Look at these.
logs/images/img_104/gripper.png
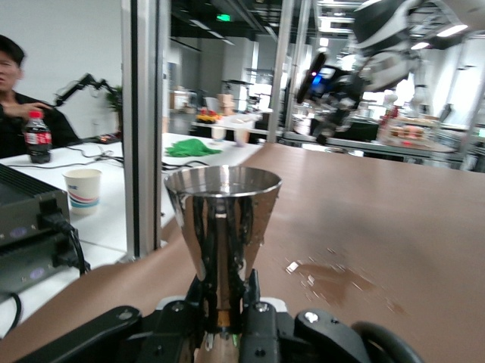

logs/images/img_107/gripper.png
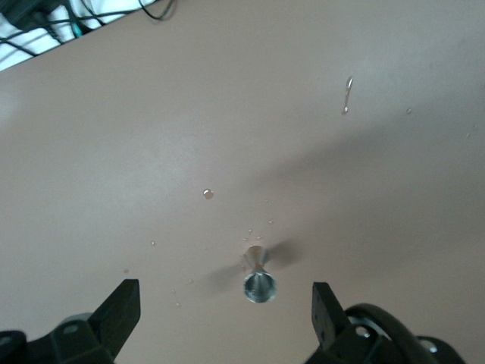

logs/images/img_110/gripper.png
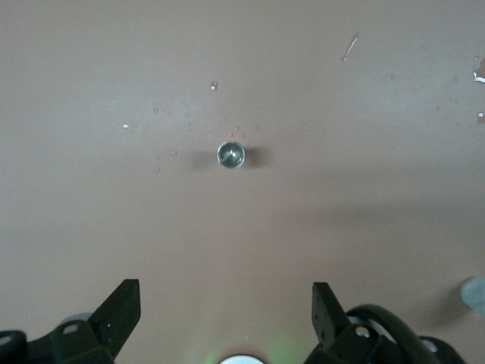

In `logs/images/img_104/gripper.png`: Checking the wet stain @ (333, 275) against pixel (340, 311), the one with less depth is pixel (340, 311).
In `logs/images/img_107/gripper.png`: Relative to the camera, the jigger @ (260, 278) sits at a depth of 42 centimetres.
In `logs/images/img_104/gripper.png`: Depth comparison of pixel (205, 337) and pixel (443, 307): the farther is pixel (443, 307).
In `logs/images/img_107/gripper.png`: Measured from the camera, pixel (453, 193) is 51 centimetres away.
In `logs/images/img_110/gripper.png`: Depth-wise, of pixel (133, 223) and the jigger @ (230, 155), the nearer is the jigger @ (230, 155).
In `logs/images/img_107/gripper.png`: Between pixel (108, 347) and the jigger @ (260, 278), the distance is 32 centimetres.
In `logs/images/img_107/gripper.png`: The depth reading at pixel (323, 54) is 48 centimetres.
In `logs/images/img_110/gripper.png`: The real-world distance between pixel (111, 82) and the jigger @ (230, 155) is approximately 31 centimetres.
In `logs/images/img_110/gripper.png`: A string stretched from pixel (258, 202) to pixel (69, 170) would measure 42 centimetres.
